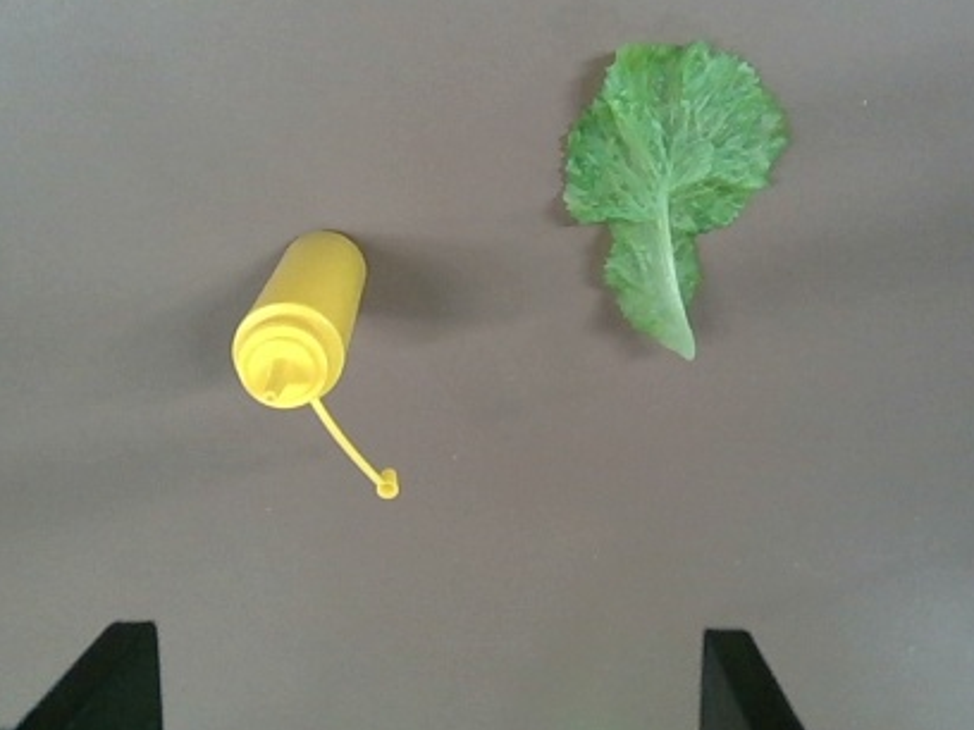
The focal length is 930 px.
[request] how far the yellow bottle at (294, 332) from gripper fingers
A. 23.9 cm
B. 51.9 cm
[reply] A.
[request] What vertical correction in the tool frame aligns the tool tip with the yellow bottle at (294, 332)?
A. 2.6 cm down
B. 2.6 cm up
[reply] B.
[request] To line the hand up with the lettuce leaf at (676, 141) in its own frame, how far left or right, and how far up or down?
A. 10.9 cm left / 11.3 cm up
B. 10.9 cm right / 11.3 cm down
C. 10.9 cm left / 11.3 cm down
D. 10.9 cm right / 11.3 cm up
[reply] D.
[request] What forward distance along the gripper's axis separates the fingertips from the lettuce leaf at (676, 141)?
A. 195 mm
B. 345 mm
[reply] B.
